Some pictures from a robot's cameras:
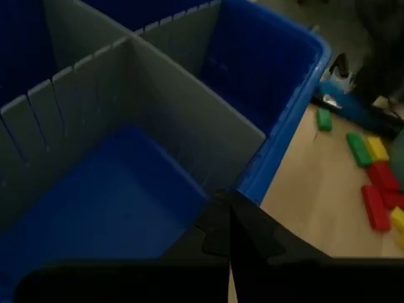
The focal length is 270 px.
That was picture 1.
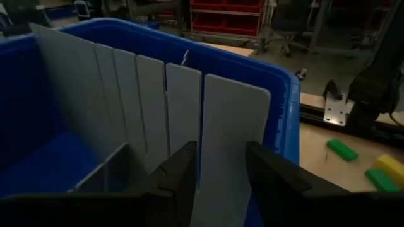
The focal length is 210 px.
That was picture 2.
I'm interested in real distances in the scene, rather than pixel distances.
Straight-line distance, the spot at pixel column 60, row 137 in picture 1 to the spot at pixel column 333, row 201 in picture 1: 484 millimeters.
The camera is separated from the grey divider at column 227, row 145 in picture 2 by 121 millimeters.
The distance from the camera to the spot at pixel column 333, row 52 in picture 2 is 2275 millimeters.
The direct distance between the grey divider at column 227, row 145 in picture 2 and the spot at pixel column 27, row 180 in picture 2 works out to 384 millimeters.
